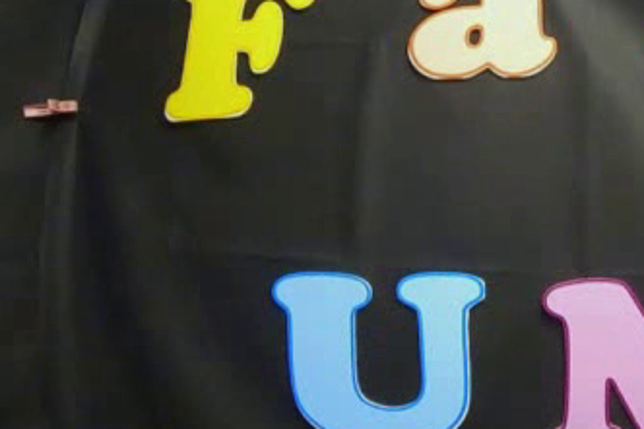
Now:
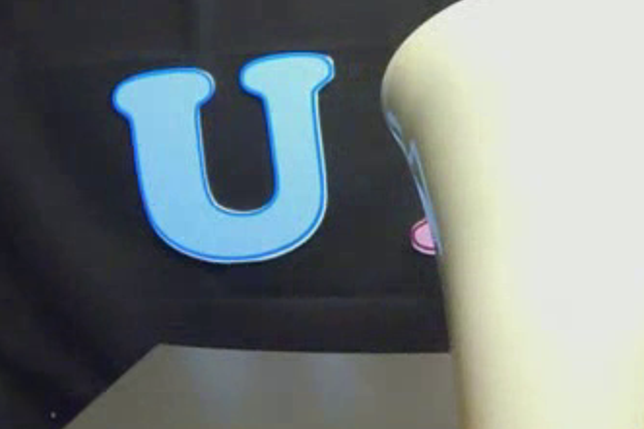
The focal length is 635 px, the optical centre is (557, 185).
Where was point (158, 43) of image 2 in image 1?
[318, 246]
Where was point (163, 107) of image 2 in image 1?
[321, 307]
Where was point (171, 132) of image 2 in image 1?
[327, 330]
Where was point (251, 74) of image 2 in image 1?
[407, 287]
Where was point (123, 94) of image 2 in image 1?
[282, 288]
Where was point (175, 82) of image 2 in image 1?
[334, 285]
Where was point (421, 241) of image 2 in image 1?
out of view
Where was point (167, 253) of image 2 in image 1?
out of view
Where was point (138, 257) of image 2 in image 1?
out of view
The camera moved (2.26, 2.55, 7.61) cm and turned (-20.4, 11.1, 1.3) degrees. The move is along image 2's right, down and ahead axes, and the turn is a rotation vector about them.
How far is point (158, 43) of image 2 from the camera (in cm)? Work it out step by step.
Match in image 1: (318, 246)
Lens distortion: too large to triangulate
Estimated depth ≈ 77.1 cm
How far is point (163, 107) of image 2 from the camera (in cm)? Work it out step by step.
Match in image 1: (321, 307)
Lens distortion: too large to triangulate
Estimated depth ≈ 79.3 cm
